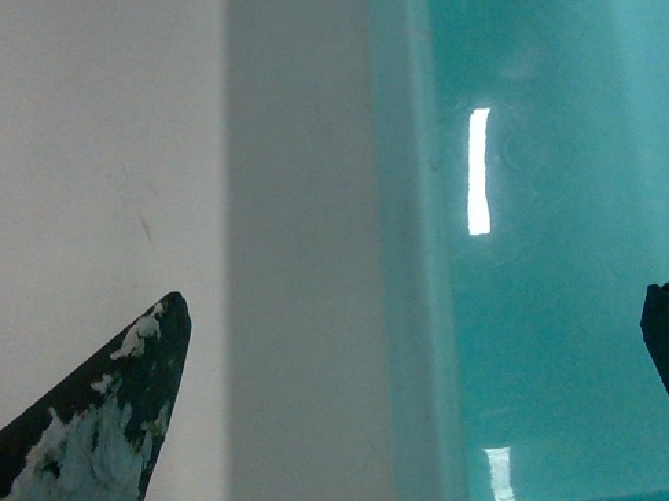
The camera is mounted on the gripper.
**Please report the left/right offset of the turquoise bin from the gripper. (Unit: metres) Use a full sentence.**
The lateral move that lines the hand up with the turquoise bin is 0.07 metres right.

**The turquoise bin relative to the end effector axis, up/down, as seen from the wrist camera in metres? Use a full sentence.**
Aligning the fingers with the turquoise bin, as seen in the wrist camera, takes a vertical move of 0.02 metres up.

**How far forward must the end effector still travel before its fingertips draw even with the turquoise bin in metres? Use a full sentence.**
Counting only the direction the gripper points, the turquoise bin is ahead of the jaw tips by 0.14 metres.

